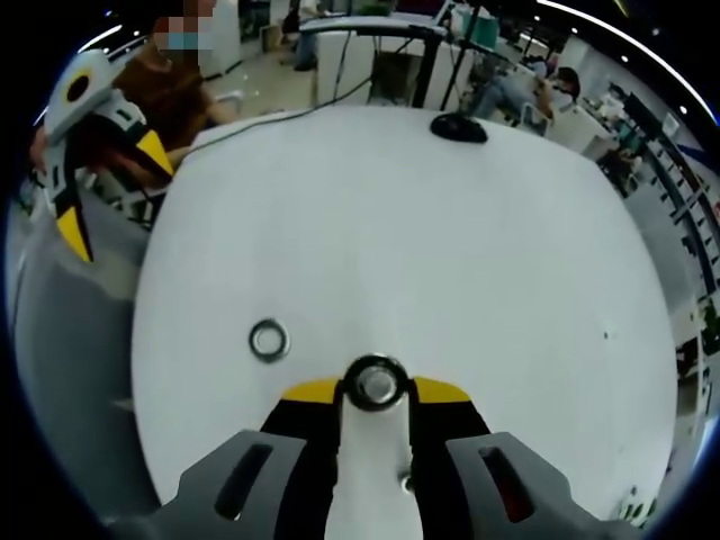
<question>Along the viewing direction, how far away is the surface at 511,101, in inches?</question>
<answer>49.1</answer>
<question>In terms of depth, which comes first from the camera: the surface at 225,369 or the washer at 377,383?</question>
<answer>washer at 377,383</answer>
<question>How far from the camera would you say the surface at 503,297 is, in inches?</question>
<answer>8.5</answer>
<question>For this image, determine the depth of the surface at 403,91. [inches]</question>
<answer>68.2</answer>
